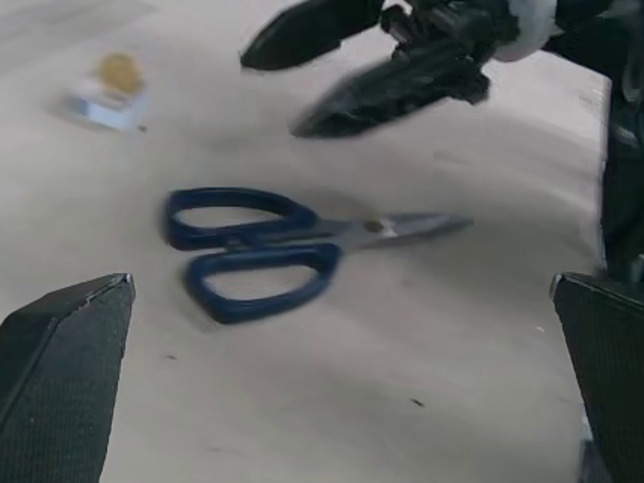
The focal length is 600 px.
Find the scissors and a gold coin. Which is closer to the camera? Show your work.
Scissors: pixel (297, 236), depth ~ 28.5 cm
Gold coin: pixel (118, 73), depth ~ 31.9 cm
Depths: 28.5 < 31.9
Answer: scissors
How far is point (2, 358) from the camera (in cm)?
6.8
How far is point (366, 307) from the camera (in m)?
0.264
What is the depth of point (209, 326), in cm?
23.2
